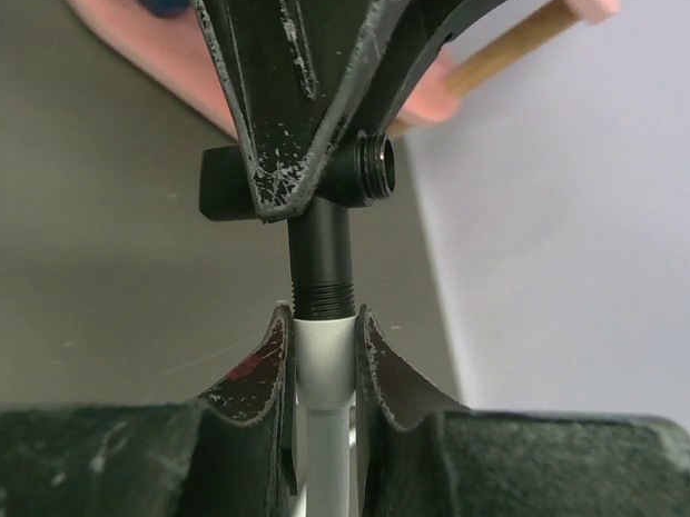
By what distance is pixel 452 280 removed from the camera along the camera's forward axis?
28.18 inches

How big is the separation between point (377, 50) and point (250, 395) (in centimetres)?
9.4

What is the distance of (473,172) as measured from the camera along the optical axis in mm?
700

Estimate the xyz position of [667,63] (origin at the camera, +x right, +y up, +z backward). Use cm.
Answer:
(38.8, 23.4, -52.1)

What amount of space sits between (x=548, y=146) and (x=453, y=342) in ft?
1.07

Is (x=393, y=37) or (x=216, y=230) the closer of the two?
(x=393, y=37)

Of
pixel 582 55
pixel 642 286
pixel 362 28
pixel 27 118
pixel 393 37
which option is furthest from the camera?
pixel 582 55

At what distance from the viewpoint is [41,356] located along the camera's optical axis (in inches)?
12.96

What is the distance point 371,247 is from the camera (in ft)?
2.05

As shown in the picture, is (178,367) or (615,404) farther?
(615,404)

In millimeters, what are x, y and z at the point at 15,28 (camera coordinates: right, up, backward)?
(-294, 206, -388)

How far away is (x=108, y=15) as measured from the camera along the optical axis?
1.384 ft

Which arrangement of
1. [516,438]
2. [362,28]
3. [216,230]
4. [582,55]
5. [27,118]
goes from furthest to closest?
[582,55]
[216,230]
[27,118]
[362,28]
[516,438]

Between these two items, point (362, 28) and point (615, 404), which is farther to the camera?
point (615, 404)

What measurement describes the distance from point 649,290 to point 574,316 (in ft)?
0.30

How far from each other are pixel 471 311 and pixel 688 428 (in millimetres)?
297

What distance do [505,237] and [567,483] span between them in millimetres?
667

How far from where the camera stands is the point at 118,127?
424 mm

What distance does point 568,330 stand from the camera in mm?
584

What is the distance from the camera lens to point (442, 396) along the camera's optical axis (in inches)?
3.13

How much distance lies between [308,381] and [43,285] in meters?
0.31

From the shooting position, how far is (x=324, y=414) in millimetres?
132

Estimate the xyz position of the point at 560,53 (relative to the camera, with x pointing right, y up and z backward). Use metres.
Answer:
(0.304, 0.289, -0.613)
